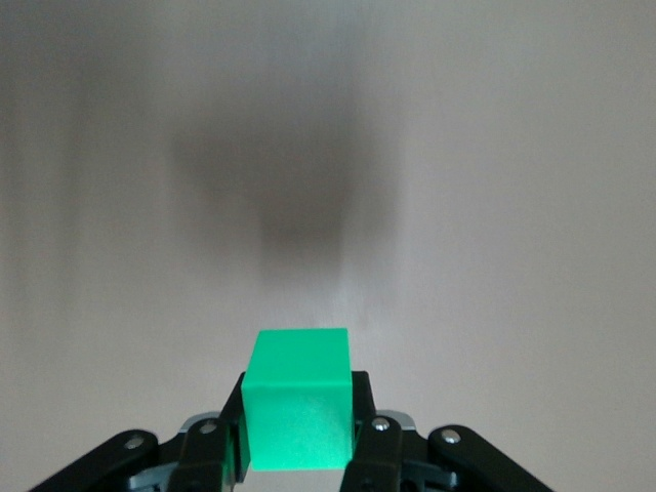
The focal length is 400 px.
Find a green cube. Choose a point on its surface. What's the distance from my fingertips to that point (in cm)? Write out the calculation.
Where the fingertips would meet: at (304, 392), depth ≈ 16.4 cm
Green cube: at (297, 386), depth ≈ 12.5 cm
Ahead = object depth - fingertip depth = 12.5 - 16.4 = -3.9 cm
Right of the fingertips ≈ 0.0 cm
Down from the fingertips ≈ -1.6 cm
Straight-line distance = √(ahead² + right² + down²) = √((-3.9)² + 0.0² + (-1.6)²) = 4.2 cm
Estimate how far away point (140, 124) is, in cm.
24.4
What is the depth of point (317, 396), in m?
0.125
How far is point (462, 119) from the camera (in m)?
0.249
